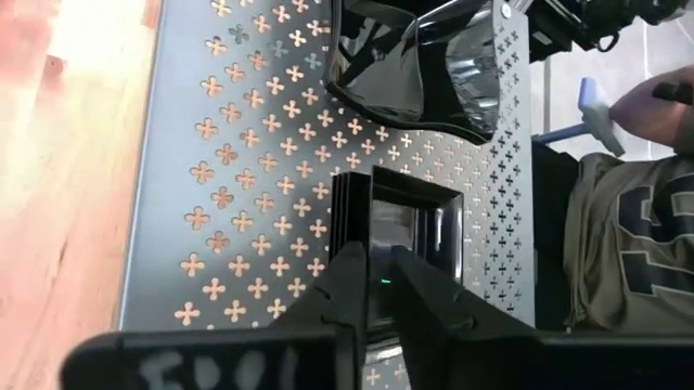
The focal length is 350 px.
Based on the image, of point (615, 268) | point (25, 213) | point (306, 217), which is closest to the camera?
point (306, 217)

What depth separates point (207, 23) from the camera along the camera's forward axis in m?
0.13

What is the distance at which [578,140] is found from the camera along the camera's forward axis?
38.02 inches

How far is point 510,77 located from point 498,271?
0.14 meters

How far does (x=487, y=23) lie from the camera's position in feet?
0.56

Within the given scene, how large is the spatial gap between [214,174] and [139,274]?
0.04 metres

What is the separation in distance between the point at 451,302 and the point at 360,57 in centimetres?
13.2

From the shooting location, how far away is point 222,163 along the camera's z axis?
5.00 inches

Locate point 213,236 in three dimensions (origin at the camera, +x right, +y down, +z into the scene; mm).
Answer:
(-48, 14, 123)

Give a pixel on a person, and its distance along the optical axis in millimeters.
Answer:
[628, 238], 738 millimeters

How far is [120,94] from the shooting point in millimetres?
244

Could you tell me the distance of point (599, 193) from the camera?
0.82 m

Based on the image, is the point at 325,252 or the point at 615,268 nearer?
the point at 325,252

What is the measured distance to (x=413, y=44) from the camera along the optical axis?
18.2 cm

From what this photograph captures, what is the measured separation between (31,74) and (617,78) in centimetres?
350.0

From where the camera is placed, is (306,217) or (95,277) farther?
(95,277)

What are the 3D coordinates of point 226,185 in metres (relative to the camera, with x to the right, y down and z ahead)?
(-0.045, -0.005, 0.127)

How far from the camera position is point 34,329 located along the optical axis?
0.685ft
